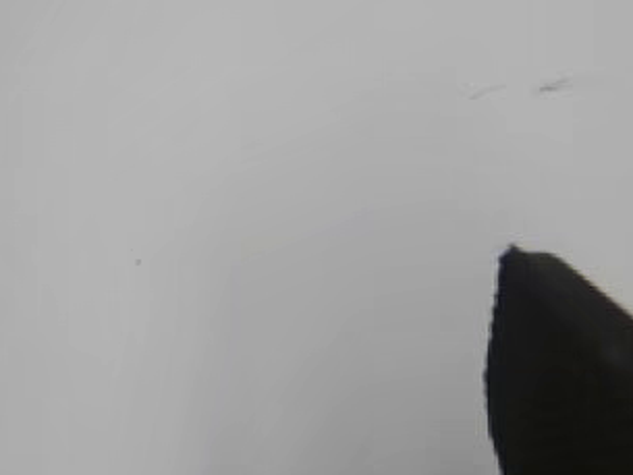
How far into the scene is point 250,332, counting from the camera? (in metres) Approximately 0.354 metres.
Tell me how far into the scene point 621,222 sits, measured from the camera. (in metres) Point 621,222 sits about 0.375 metres away.
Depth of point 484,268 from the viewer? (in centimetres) About 36.6 centimetres.
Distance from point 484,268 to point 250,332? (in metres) Somewhere around 0.085 metres.
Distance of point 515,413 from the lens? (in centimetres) Maybe 11.7 centimetres.
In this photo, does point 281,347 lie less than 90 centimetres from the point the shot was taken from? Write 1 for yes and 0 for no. 1
